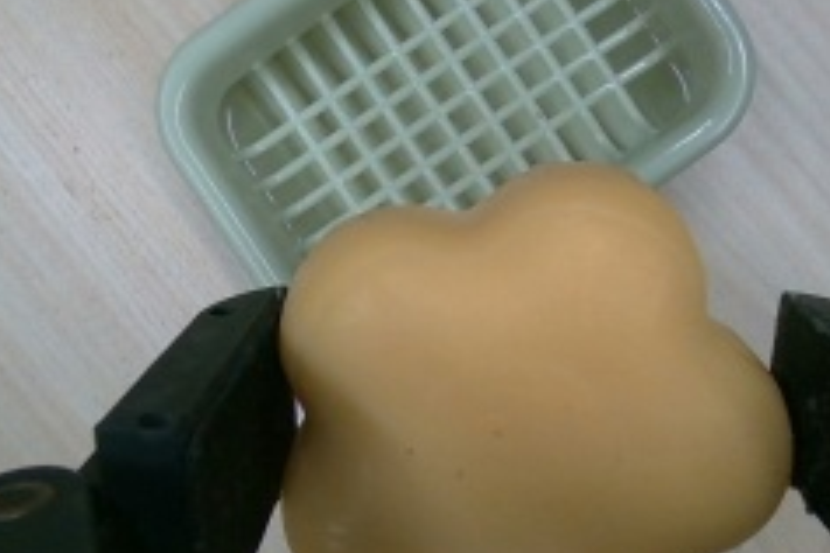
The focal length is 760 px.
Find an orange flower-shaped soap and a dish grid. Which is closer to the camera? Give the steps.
Orange flower-shaped soap: at (541, 456), depth: about 7.5 cm
Dish grid: at (467, 75), depth: about 18.4 cm
Comparison: 7.5 < 18.4
Answer: orange flower-shaped soap
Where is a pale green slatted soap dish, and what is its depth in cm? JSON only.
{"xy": [499, 36], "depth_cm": 18.4}
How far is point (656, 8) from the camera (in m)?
0.178
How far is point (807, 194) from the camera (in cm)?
20.0
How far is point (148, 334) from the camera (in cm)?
20.3
